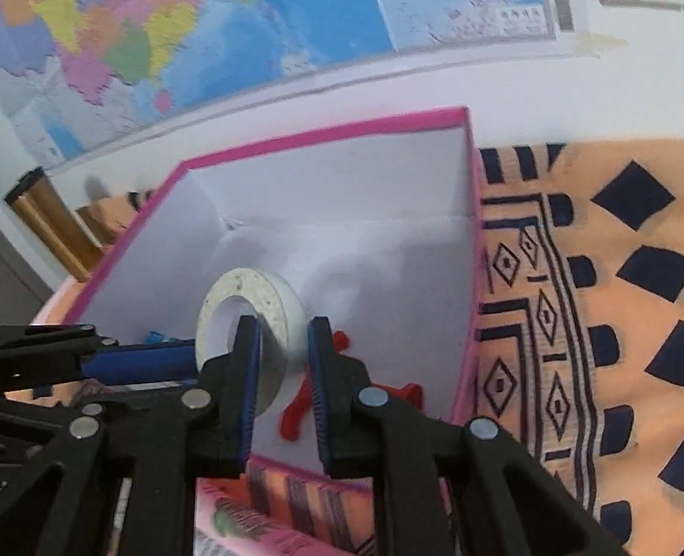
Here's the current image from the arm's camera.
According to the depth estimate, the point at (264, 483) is 21.8 cm from the camera.
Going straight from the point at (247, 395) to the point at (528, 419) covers 18.5 cm.
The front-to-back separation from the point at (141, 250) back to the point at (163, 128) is 8.2 cm.
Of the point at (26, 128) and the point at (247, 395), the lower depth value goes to the point at (247, 395).
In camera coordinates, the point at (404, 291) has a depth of 28.3 cm.
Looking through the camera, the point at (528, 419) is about 19.1 cm away.
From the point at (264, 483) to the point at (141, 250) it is 23.2 cm.
